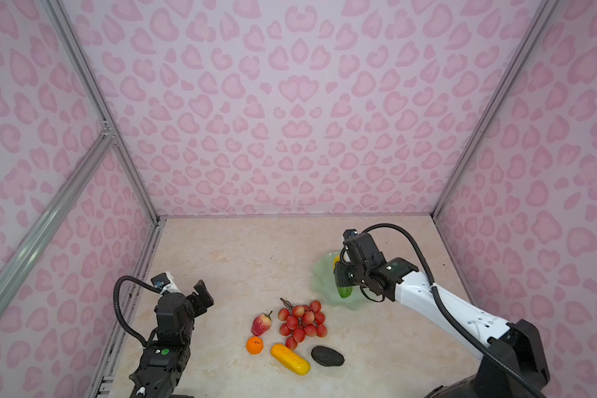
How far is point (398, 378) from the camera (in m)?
0.829
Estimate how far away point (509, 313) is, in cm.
90.0
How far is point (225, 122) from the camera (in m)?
0.967
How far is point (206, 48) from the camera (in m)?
0.810
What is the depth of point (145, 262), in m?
1.124
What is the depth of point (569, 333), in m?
0.717
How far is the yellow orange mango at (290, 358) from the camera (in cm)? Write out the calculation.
Real size ≈ 12.5 cm
Edge pixels: (272, 346), (309, 371)
Size in pixels = √((309 − 272)² + (371 − 346)²) = 45 px
Focal length ≈ 300 px
Depth = focal length × real size ÷ size in pixels = 300 × 12.5 ÷ 45 = 83.3 cm
